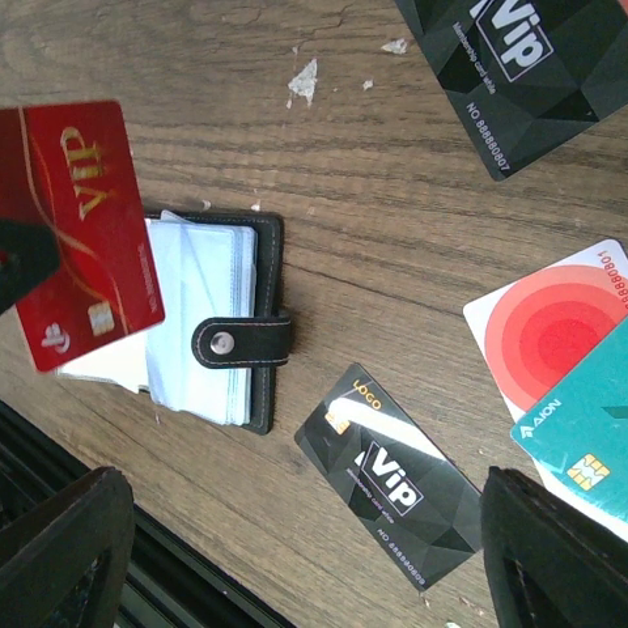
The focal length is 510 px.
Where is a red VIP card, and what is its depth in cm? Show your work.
Position in the image: (52, 164)
Endpoints: (34, 107), (111, 341)
Apparent size = √((111 − 34)² + (341 − 107)²) = 246 px
Physical size ≈ 8.2 cm
Distance from the camera = focal length × physical size ÷ apparent size = 510 × 8.2 ÷ 246 = 17.0 cm
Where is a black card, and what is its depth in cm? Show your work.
Position in the image: (407, 493)
Endpoints: (327, 397), (464, 560)
Apparent size = √((464 − 327)² + (560 − 397)²) = 213 px
Physical size ≈ 8.5 cm
Distance from the camera = focal length × physical size ÷ apparent size = 510 × 8.5 ÷ 213 = 20.4 cm
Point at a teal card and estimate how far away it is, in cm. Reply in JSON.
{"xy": [624, 431], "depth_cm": 16.0}
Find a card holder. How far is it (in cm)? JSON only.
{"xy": [255, 343], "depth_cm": 21.5}
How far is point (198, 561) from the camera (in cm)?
30.1
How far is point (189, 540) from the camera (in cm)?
30.0
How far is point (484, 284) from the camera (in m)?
0.182
